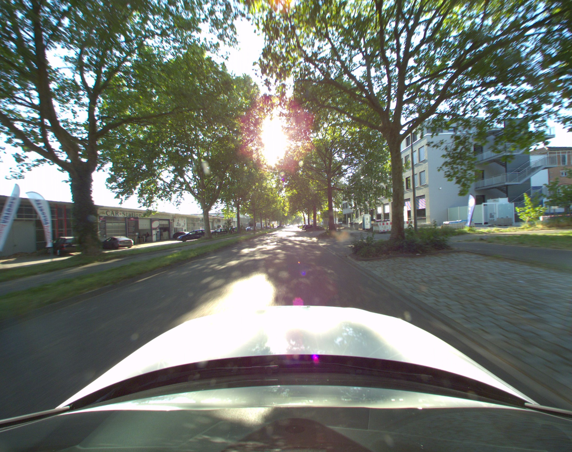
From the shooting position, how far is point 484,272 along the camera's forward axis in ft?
18.4

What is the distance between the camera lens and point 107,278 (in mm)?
6320

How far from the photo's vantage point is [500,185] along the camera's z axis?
80.8 ft

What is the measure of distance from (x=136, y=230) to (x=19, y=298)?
3341cm

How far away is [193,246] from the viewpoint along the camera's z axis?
649 inches

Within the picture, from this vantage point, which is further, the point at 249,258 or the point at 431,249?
the point at 249,258

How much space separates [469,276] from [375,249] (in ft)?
12.1

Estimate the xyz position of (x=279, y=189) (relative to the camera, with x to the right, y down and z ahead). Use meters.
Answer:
(-2.10, -7.35, 45.15)

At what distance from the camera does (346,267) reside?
758 cm

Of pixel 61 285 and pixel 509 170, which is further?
pixel 509 170

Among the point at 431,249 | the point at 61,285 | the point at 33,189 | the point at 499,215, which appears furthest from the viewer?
the point at 499,215

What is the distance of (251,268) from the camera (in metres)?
7.63

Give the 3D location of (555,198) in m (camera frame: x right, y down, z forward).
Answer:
(21.44, -2.07, 17.27)

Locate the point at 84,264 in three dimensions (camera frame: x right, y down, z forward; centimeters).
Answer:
(-854, 161, 889)

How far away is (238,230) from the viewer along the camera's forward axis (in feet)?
132

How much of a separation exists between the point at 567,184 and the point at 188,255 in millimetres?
26711

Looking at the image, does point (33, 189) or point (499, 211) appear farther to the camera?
point (499, 211)

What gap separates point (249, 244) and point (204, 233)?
9.65m

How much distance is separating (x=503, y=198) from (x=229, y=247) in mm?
28875

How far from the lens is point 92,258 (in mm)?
9602

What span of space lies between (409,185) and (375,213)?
1328 centimetres

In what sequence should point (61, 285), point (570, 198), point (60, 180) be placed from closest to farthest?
1. point (61, 285)
2. point (60, 180)
3. point (570, 198)

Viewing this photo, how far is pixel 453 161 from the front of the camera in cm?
1048
